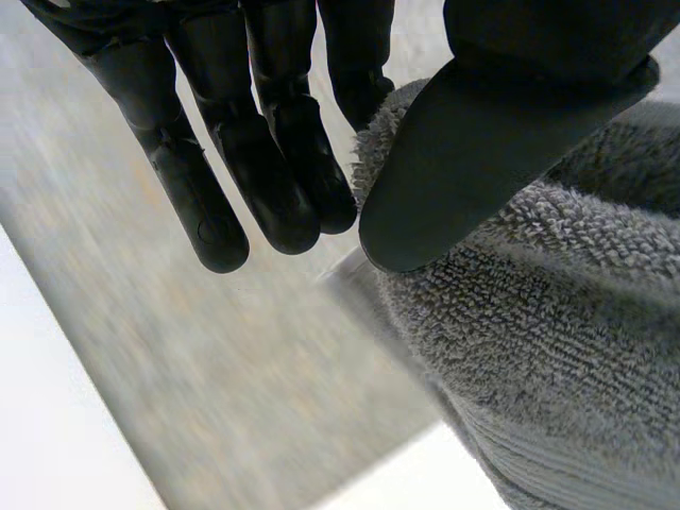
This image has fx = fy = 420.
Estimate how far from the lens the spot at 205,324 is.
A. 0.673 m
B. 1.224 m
A
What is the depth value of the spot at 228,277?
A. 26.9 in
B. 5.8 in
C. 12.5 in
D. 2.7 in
A
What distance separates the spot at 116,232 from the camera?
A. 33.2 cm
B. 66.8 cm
B
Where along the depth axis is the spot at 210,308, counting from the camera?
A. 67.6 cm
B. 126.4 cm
A
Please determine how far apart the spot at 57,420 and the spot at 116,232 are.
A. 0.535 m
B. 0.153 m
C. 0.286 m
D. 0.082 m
C
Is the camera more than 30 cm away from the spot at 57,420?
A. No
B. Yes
B
